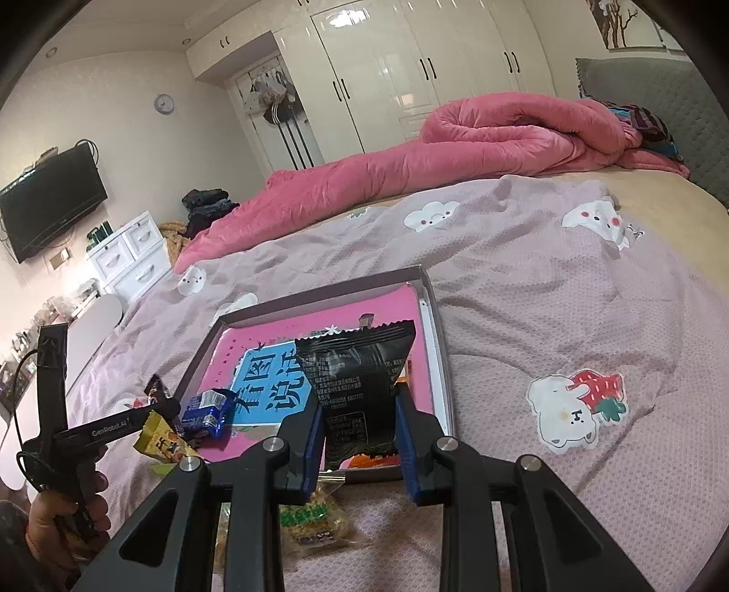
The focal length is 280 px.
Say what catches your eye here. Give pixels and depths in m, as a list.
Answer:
- blue snack [207, 412]: 0.241 m
- rolled pink quilt [456, 150]: 0.600 m
- green-labelled snack [310, 519]: 0.139 m
- black snack bag [360, 387]: 0.102 m
- yellow snack [160, 442]: 0.161 m

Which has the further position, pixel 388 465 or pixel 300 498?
pixel 388 465

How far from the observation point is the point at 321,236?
518 millimetres

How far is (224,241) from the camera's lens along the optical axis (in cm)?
70.5

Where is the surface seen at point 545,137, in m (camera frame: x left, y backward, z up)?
(-0.516, -0.533, 0.506)

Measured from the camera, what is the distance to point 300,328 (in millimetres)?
344

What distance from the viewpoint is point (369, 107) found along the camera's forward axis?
196.5cm

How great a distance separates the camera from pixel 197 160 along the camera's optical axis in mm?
2001

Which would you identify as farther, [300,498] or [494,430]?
[494,430]

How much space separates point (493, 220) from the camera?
373 millimetres

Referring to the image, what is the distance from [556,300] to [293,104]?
338.9 cm

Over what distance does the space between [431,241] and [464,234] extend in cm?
4.9

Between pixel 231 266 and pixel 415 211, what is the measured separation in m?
0.386

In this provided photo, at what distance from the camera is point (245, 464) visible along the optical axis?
0.212 feet

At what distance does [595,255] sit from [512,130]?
25.21 inches

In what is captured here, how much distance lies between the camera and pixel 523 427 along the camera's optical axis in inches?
6.40

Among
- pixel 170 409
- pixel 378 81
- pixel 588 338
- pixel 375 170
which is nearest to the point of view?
pixel 588 338

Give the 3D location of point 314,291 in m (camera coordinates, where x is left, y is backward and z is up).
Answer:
(0.060, -0.352, 0.034)
